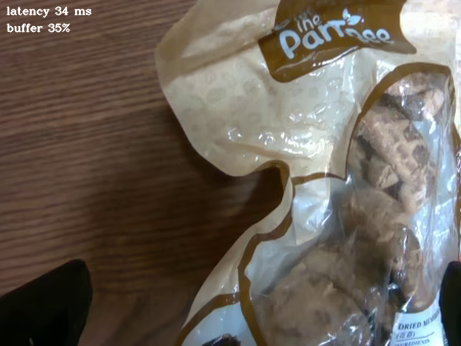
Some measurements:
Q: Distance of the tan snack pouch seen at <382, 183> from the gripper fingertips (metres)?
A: ~0.07 m
